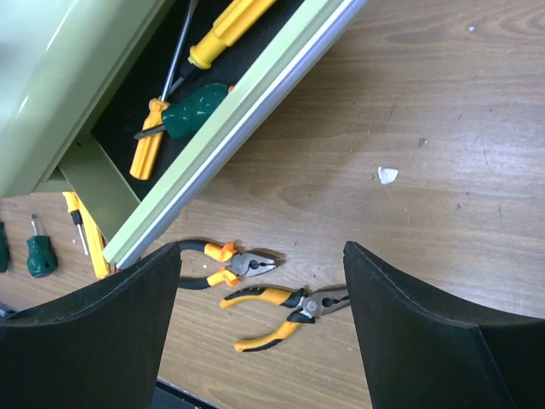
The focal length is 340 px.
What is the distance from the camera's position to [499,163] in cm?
25.2

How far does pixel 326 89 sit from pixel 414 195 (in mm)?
123

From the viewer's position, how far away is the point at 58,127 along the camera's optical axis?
0.219 meters

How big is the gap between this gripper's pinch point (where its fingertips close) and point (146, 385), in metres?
0.067

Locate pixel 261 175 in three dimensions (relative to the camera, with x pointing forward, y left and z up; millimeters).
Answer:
(340, 14, 31)

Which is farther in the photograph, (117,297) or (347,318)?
(347,318)

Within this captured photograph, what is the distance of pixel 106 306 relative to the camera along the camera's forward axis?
8.4 cm

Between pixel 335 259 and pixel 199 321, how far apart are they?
0.184m

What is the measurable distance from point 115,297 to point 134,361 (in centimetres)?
2.4

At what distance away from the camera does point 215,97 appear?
0.226 meters

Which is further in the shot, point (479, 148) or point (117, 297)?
point (479, 148)

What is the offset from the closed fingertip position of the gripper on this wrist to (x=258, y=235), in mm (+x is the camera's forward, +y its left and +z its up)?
(197, 11, -11)

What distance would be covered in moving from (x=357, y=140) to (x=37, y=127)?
24.1 centimetres

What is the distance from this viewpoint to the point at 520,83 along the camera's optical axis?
243 mm

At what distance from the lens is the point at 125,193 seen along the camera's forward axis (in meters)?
0.298

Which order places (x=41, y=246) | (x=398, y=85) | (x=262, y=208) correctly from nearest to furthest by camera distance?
(x=398, y=85)
(x=262, y=208)
(x=41, y=246)

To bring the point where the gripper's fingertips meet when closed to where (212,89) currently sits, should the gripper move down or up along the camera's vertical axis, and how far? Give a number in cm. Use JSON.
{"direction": "up", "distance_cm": 10.0}

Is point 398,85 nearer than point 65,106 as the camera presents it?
No

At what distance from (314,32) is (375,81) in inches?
5.20

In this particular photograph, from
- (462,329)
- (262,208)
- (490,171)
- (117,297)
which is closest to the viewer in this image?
(462,329)

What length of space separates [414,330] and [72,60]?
0.722 ft

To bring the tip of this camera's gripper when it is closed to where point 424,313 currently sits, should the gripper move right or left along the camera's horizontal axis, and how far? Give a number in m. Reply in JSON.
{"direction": "right", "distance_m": 0.038}

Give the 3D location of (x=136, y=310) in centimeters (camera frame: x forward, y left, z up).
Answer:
(10.2, 4.2, -3.2)

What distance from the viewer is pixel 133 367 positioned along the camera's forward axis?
0.099m

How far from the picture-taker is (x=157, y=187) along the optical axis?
0.219 m

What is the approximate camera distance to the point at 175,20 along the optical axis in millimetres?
261

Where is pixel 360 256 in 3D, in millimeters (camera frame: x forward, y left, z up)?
(122, -31, -19)
